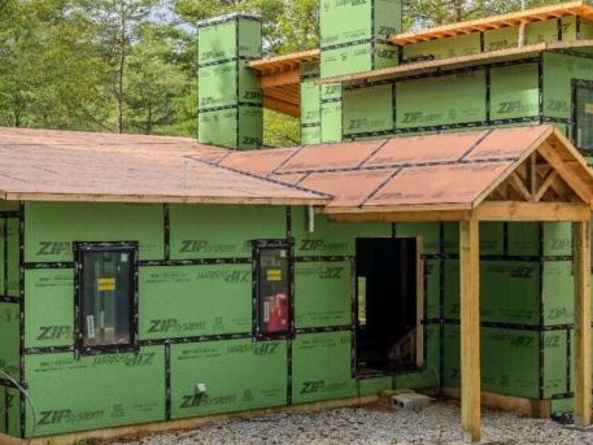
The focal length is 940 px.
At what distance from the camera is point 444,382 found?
15322 mm

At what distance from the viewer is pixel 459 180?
12.3m

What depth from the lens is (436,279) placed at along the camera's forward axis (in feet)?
50.6

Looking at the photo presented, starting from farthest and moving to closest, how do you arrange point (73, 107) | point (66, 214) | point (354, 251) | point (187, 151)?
point (73, 107) → point (187, 151) → point (354, 251) → point (66, 214)

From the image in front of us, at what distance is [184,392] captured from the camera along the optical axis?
505 inches

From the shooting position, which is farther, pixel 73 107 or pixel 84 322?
pixel 73 107

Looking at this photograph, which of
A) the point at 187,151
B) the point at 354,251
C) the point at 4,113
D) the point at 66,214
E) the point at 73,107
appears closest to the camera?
the point at 66,214

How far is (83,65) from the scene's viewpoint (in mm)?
30978

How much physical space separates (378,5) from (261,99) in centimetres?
425

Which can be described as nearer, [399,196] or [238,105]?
[399,196]

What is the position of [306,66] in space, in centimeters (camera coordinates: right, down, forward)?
(20, -302, 1841)

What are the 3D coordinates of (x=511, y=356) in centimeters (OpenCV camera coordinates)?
(331, 205, 1439)

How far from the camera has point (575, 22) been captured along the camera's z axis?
48.6 feet

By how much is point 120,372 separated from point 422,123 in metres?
6.57

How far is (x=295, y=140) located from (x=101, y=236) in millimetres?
17023

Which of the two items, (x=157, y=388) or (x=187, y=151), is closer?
(x=157, y=388)

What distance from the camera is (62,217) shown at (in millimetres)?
11833

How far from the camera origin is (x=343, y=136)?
1677 cm

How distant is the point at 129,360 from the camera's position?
40.4 feet

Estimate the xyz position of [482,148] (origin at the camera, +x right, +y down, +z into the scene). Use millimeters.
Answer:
(2595, -1032, 13173)

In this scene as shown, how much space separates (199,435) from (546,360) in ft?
17.5

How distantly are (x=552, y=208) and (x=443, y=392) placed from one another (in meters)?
4.01

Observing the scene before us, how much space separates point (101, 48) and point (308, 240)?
22.6 m
